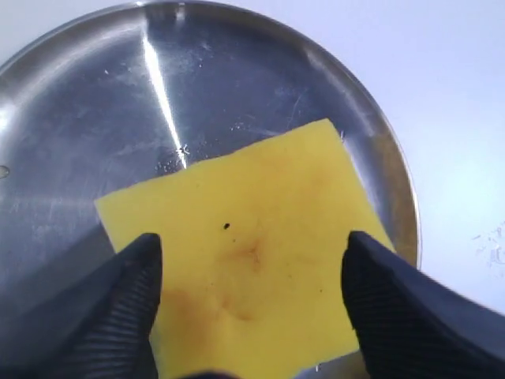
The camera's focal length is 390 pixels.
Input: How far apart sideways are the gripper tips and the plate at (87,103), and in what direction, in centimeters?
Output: I'd say 9.8 centimeters left.
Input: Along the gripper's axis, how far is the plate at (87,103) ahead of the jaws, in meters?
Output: Around 0.129 meters to go.
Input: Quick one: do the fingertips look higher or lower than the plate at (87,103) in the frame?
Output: In the frame, the fingertips appear lower than the plate at (87,103).
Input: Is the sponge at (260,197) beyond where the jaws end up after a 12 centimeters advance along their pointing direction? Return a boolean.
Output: false
